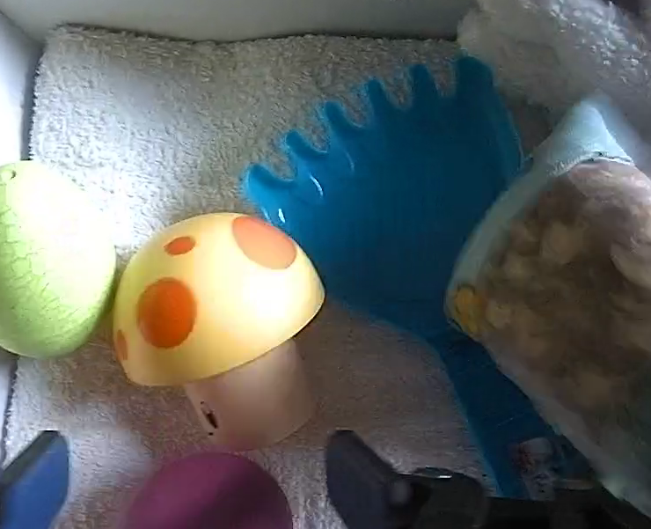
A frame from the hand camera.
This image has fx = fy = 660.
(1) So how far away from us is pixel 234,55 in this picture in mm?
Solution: Pixel 234,55 lies at roughly 234 millimeters from the camera.
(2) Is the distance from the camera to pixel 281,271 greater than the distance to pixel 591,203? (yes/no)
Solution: yes
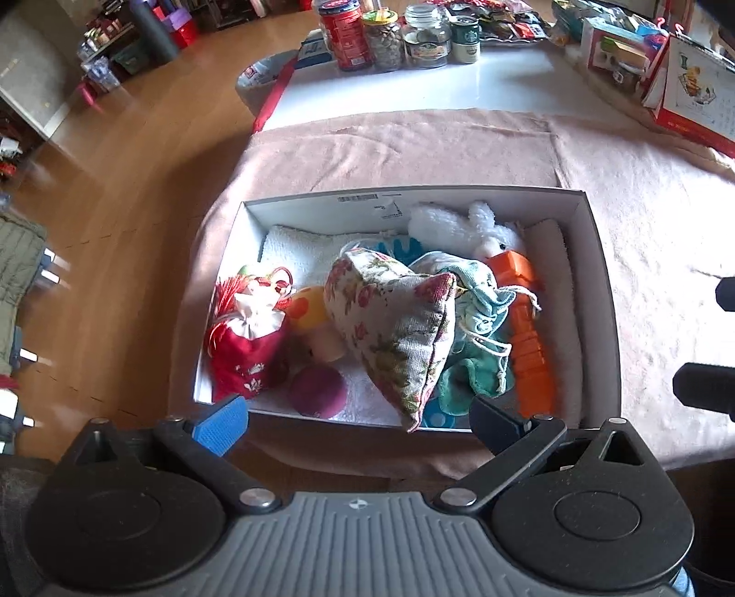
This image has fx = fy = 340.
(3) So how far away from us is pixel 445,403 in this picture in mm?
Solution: Pixel 445,403 lies at roughly 244 millimeters from the camera.
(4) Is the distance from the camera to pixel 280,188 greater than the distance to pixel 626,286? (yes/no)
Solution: yes
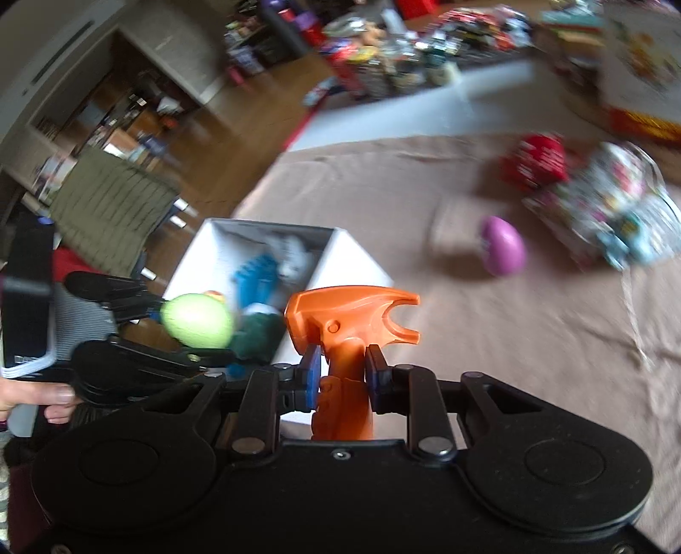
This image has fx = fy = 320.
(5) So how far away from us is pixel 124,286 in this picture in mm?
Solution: Pixel 124,286 lies at roughly 226 millimeters from the camera.
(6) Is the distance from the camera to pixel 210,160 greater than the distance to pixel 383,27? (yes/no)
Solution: yes
